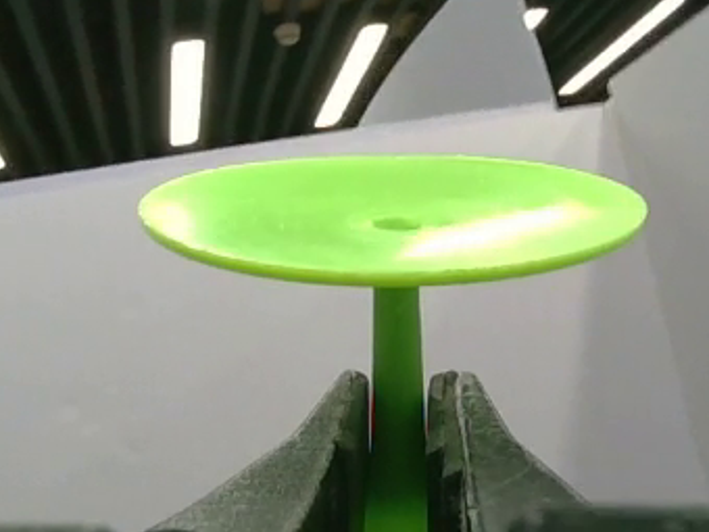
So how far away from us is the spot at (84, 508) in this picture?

31.8 in

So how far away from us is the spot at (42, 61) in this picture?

123.5 in

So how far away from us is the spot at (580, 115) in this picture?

38.2 in

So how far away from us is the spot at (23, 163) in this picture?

160.7 in

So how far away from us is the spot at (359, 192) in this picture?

5.5 in

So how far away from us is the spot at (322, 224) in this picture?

4.9 in

